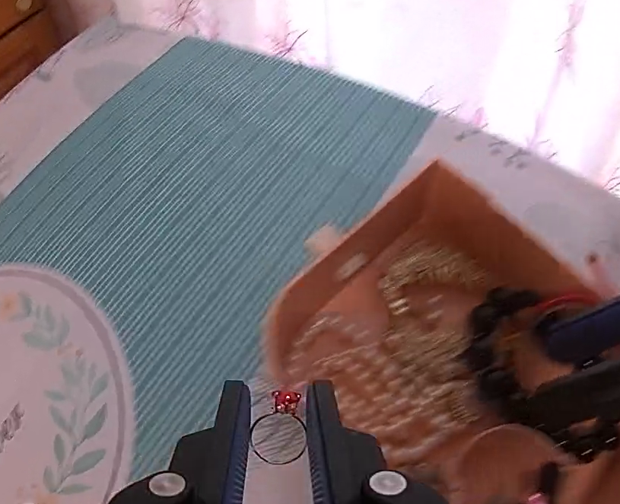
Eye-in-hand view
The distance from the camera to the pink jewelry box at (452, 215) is 24 cm.
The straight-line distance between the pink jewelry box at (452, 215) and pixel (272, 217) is 10 cm.
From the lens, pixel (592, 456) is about 18 cm away.
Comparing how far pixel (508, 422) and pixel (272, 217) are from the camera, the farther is pixel (272, 217).
